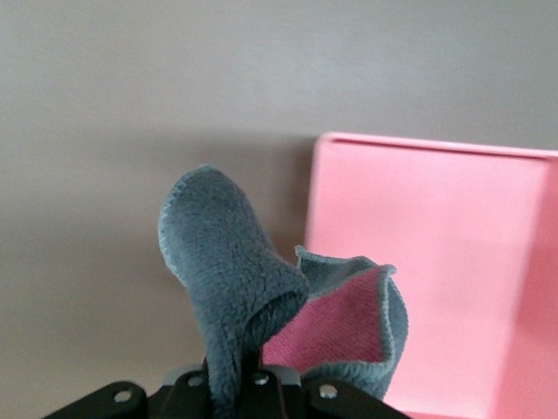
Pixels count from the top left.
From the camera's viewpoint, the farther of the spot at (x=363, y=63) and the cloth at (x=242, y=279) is the spot at (x=363, y=63).
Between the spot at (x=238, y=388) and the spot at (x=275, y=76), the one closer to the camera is the spot at (x=238, y=388).
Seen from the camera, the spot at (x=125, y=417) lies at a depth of 10.4 centimeters.
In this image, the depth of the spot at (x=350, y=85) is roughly 39.4 centimeters.
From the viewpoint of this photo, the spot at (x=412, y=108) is 39.7 centimeters away.
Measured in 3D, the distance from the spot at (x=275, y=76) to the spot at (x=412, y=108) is 13.5 centimeters.
